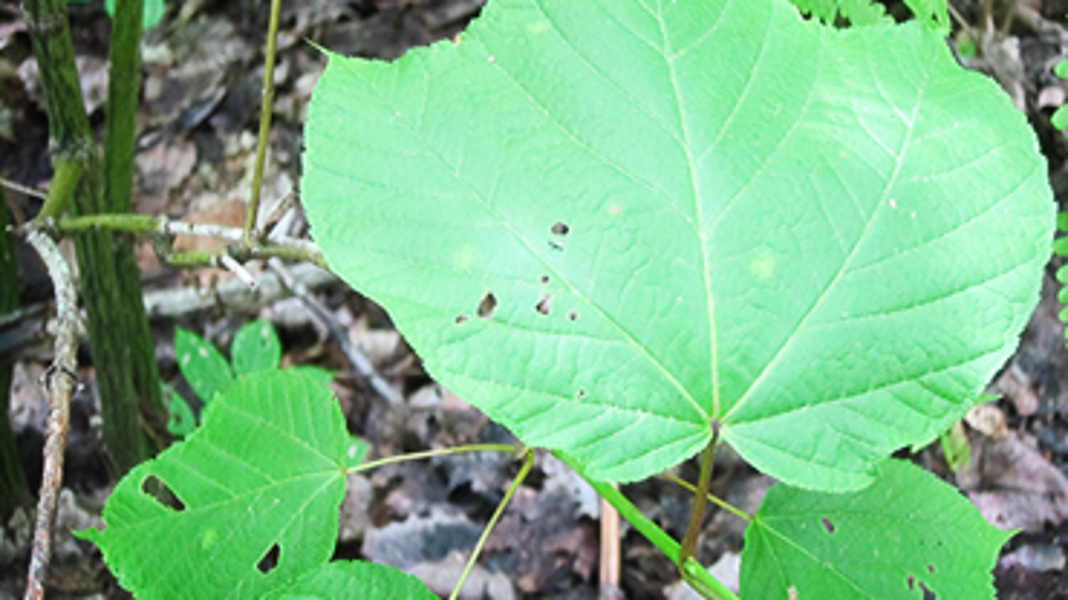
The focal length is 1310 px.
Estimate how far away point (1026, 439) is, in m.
0.59
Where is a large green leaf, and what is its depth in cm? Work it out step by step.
Location: (685, 214)
Edges: (310, 128), (1037, 289)
Size in pixels = √((1037 - 310)² + (289 - 128)²) = 745 px
Real size ≈ 16.0 cm
Distance from the camera = focal length × real size / size in pixels = 1310 × 16.0 / 745 = 28.1 cm
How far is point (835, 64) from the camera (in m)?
0.28
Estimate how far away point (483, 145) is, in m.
0.28
